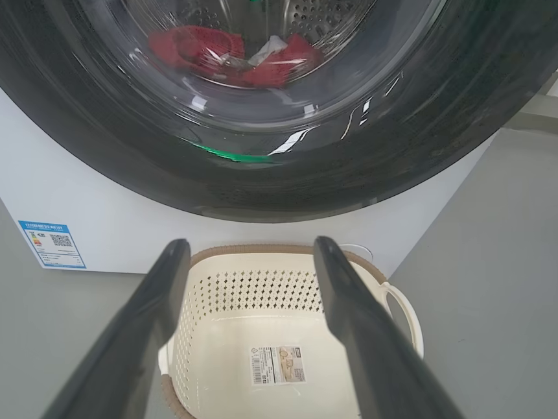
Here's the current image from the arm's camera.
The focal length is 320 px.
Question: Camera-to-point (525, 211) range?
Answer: 86.4 cm

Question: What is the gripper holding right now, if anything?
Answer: Nothing

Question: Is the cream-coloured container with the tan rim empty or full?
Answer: Empty, apart from a label

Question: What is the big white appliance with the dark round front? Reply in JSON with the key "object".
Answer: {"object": "washing machine"}

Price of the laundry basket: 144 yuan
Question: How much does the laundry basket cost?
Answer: The laundry basket costs 144 yuan.

